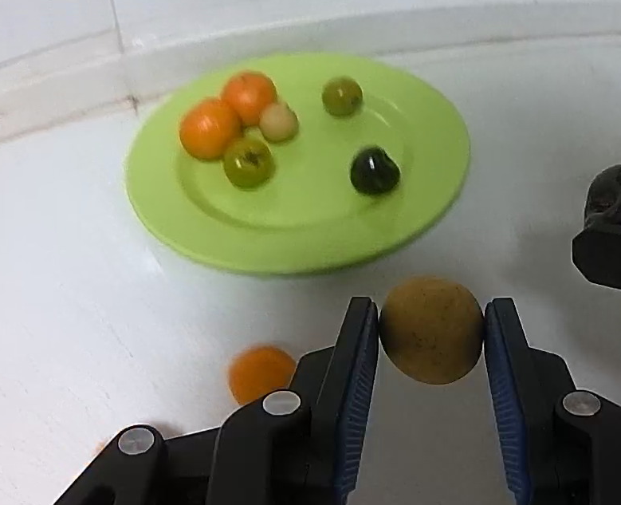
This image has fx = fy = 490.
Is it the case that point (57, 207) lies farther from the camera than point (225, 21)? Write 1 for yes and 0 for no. 0
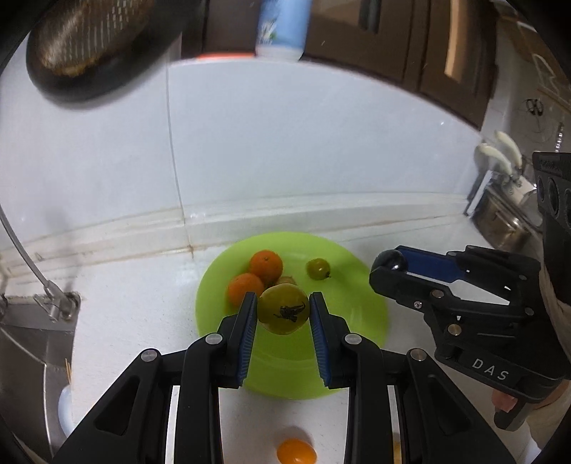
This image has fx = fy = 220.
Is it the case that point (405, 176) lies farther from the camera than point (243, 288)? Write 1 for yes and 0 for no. 1
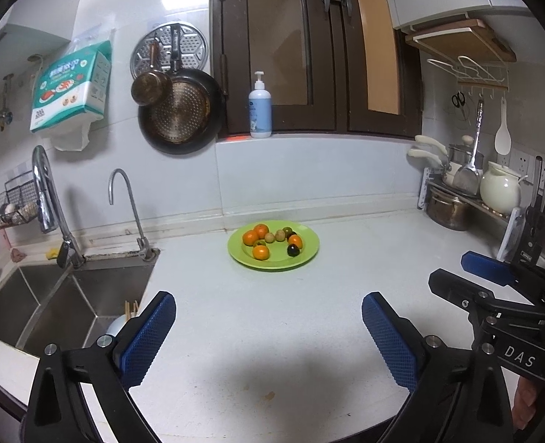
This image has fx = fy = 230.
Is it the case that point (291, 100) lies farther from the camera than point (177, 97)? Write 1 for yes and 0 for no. 1
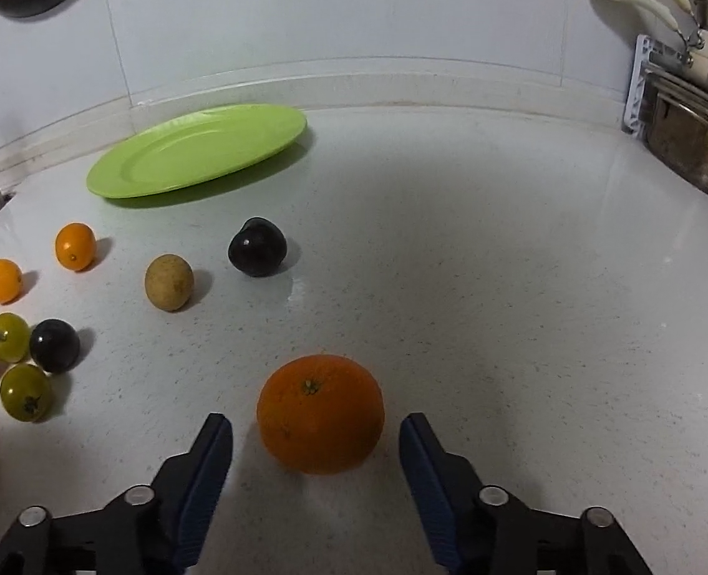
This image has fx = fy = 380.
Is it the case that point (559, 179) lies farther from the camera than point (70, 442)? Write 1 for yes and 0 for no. 1
